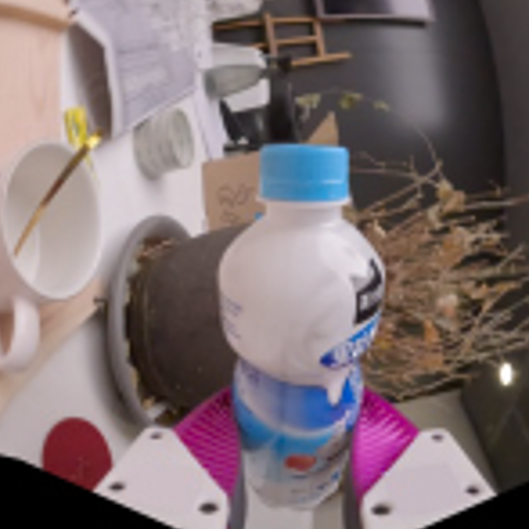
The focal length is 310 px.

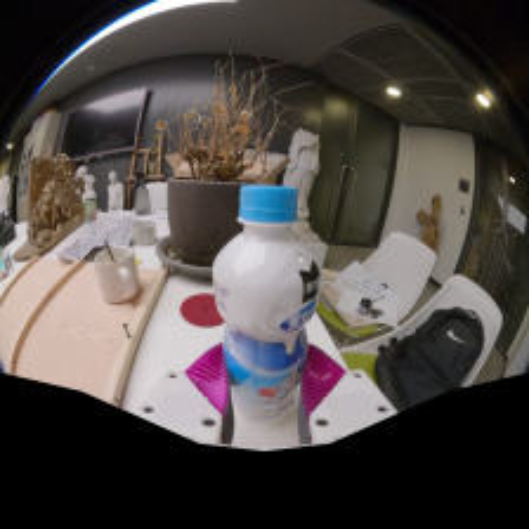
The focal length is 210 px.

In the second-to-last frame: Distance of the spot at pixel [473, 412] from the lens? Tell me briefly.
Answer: Estimated at 114.0 inches.
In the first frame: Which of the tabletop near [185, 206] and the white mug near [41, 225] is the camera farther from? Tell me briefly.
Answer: Farther: the tabletop
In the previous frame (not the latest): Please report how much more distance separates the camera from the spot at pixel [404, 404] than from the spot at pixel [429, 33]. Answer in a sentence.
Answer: I'd say 71.6 inches.
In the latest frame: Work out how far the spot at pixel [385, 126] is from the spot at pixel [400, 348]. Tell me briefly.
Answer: Somewhere around 150.2 inches.
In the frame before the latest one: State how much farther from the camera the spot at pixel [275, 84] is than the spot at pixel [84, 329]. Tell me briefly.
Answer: Just about 66.6 inches.
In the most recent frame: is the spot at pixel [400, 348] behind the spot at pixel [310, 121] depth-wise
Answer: no
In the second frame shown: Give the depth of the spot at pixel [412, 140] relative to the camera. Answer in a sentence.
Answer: I'd estimate 96.8 inches.
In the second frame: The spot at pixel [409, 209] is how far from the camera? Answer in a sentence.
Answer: It's about 112.9 inches away.
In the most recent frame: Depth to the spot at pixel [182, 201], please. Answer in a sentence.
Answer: The camera is 14.7 inches from the spot at pixel [182, 201].
